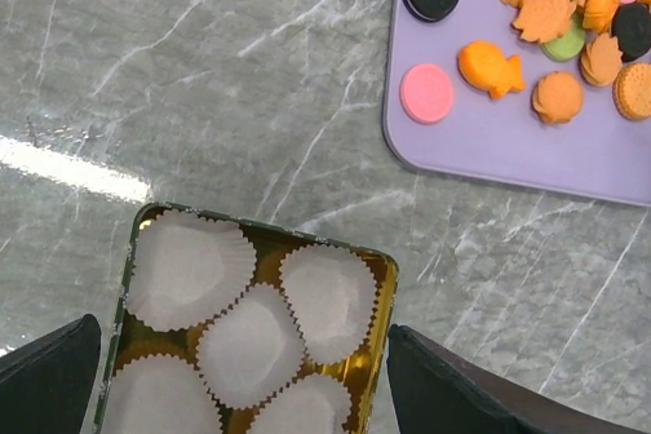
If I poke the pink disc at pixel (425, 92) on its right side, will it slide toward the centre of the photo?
Yes

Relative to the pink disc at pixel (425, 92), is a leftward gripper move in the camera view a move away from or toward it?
Away from

